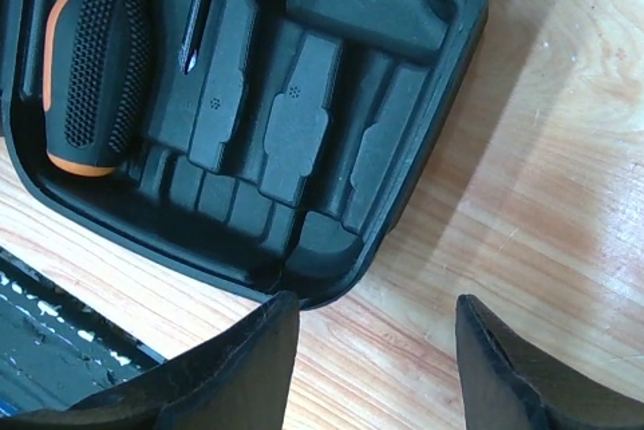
- What depth would a depth sensor at the camera report for the tool case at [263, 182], in cm?
- 16.1 cm
- What depth would a depth sensor at the camera report for the small screwdriver at [99, 24], in cm?
- 16.0 cm
- Which way is the small screwdriver at [99, 24] from the fingertips, left or right, and how far, in cm?
- 8.6 cm left
- How far left or right of the fingertips is the tool case, in cm?
- 3.5 cm left
